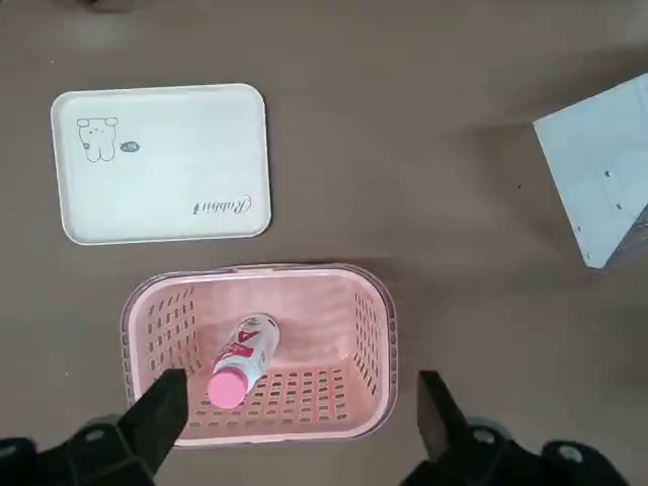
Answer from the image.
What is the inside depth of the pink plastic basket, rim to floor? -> 172 millimetres
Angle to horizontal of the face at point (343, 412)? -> 84°
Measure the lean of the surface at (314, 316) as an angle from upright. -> 89°
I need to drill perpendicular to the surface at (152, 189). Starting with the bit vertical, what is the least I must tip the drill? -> 0°
